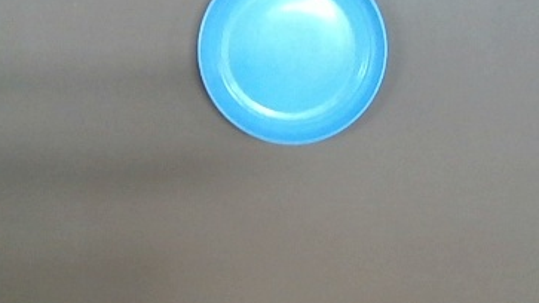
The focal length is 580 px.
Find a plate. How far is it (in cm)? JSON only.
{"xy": [293, 33], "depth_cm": 60.5}
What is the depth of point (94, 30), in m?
0.611
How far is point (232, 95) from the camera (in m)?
0.613
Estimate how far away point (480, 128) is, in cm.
63.1
